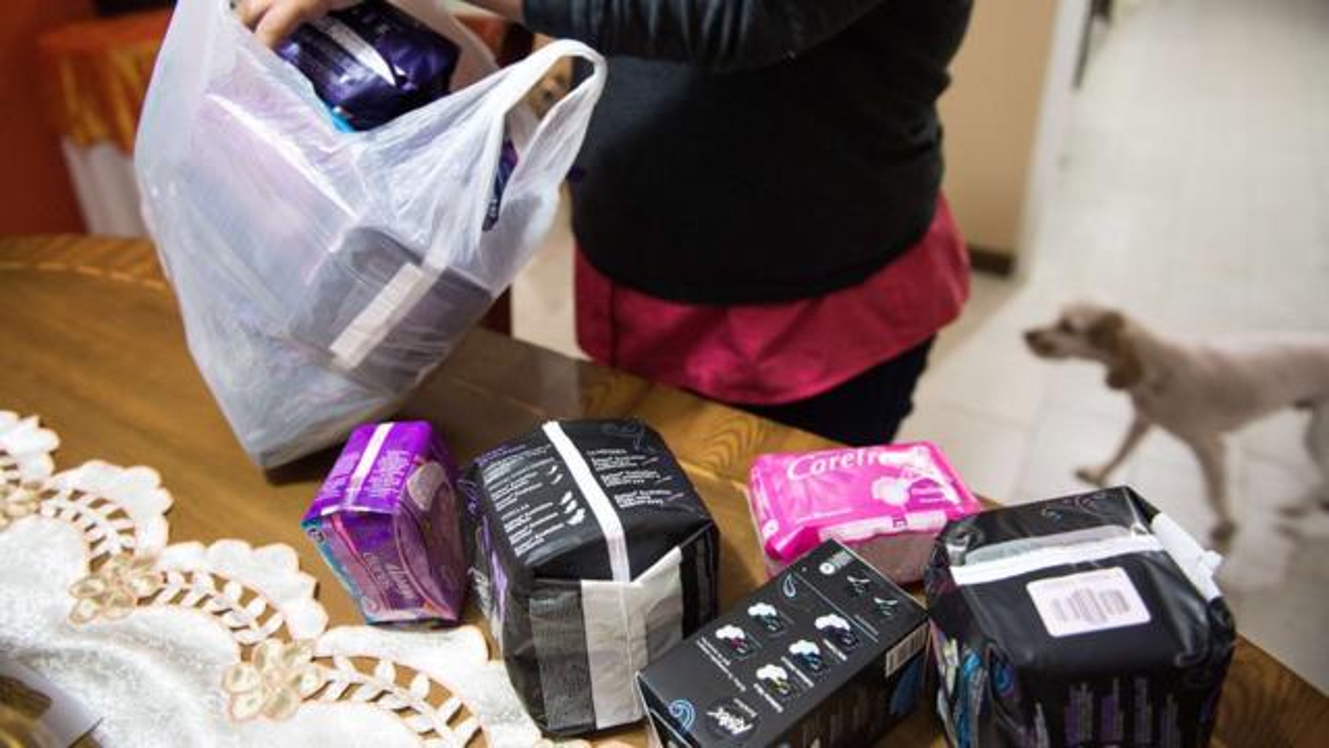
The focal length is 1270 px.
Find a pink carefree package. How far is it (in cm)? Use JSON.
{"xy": [858, 503], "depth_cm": 81.0}
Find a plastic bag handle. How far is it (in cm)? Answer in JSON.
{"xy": [557, 115], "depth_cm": 84.3}
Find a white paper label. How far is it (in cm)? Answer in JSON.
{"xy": [1089, 601], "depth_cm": 66.8}
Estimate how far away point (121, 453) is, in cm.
97.9
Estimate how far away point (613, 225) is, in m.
1.040
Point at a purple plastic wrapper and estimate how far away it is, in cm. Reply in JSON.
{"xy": [393, 524], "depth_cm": 77.0}
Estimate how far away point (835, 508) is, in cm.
80.9
